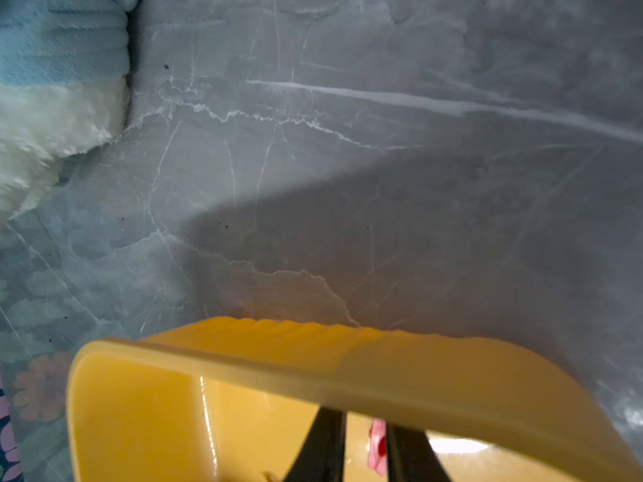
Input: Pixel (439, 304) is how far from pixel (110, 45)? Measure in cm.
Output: About 24.1 cm.
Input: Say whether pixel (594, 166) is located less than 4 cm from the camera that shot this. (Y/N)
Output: N
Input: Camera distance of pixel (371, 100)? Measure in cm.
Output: I'd estimate 12.3 cm.
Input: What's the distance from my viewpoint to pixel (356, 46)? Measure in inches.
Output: Depth: 4.9 in.
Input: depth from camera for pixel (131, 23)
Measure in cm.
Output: Looks like 21.0 cm.
